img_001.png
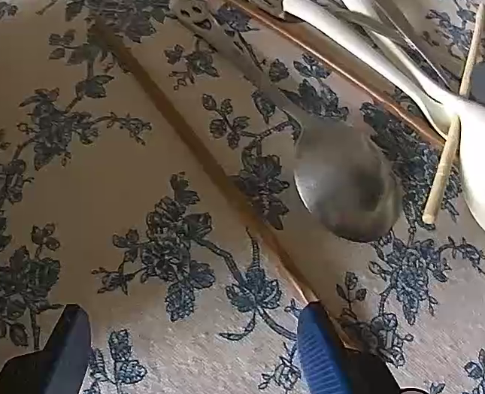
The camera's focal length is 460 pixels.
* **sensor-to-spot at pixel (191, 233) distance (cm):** 17
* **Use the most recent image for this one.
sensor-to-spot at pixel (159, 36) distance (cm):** 22
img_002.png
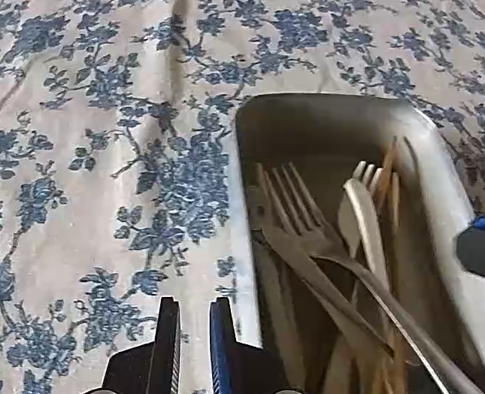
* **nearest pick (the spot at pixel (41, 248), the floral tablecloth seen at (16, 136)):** spot at pixel (41, 248)
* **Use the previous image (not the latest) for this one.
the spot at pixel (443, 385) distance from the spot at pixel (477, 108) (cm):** 11
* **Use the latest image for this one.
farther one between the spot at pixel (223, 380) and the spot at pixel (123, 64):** spot at pixel (123, 64)
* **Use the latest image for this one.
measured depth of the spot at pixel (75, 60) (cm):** 34
